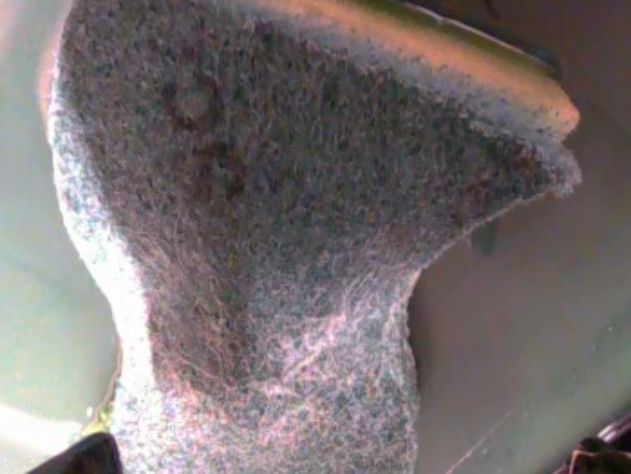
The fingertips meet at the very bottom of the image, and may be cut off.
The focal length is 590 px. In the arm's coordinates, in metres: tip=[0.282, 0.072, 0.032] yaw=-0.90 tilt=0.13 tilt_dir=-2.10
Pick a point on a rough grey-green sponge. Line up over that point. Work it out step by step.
Rough grey-green sponge: at (270, 277)
Where the gripper would land: (337, 401)
Gap right in the image ≈ -0.011 m
Gap up in the image ≈ 0.032 m
Image right, in the arm's axes = (cos(yaw), sin(yaw)) = (cos(-0.90), sin(-0.90)) = (0.622, -0.783)
Image up, in the arm's axes = (-sin(yaw), cos(yaw)) = (0.783, 0.622)
Move = gap right × image right + gap up × image up = -0.011 × (0.622, -0.783) + 0.032 × (0.783, 0.622) = (0.018, 0.029) m
Goal = tip + move = (0.282, 0.072) + (0.018, 0.029) = (0.300, 0.101) m
Length of the move = √(0.018² + 0.029²) = 0.034 m
Lined up before moving (within 0.02 m)? 0.034 ≥ 0.02, so no
